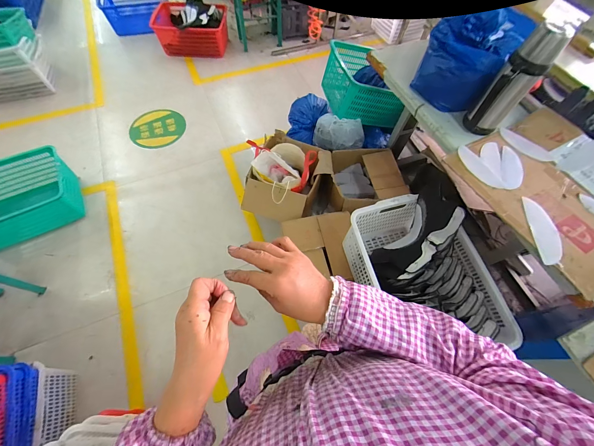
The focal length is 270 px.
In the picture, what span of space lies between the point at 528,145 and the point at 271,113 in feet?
5.558

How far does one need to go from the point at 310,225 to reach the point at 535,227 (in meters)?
0.772

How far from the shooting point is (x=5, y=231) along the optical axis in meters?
1.395

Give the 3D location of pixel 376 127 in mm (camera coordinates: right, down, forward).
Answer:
(468, -565, 1571)

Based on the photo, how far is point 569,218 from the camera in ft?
2.631

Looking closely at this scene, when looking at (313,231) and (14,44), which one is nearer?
(313,231)

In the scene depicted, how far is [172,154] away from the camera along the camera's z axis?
1857 mm

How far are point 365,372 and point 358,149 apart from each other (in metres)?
1.373

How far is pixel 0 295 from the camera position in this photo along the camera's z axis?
4.494 ft

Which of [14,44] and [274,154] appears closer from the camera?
[274,154]

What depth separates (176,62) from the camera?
2.312 metres

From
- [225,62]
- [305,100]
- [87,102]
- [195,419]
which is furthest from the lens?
[225,62]

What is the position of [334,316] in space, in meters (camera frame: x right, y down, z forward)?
(0.045, 0.113, 0.321)

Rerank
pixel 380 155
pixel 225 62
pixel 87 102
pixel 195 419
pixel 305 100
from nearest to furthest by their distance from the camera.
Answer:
pixel 195 419, pixel 380 155, pixel 305 100, pixel 87 102, pixel 225 62

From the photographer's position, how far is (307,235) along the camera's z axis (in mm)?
1206

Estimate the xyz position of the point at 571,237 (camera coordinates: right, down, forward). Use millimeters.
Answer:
(818, 42, 793)

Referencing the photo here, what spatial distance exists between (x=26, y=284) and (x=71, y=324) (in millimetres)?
301

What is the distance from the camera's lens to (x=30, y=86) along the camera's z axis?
1.968 m

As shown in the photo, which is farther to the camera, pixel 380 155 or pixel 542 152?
pixel 380 155

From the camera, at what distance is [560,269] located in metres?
0.756

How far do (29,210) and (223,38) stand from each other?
190.1 centimetres

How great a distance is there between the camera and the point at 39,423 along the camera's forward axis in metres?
0.943

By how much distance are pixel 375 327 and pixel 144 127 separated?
217.4cm
